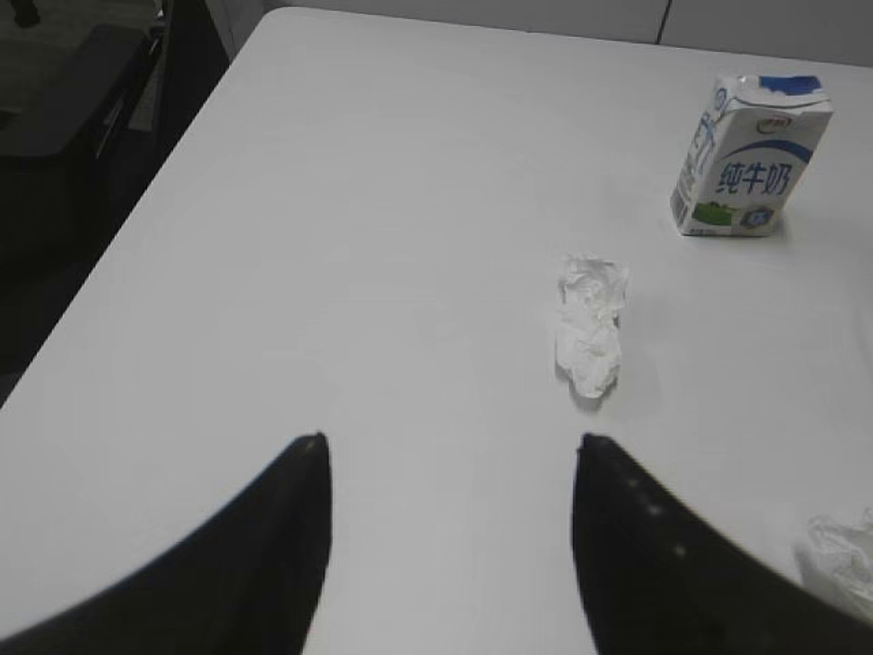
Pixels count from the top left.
How far do I shift left or right to line up with the tissue at (592, 280) (millimeters)? A rough figure will do. From here, 91 millimeters to the right.
What is the projected distance from the fingertips to the tissue at (592, 280) along the approach direction (millimeters)? A rough figure will do. I'd say 287 millimeters.
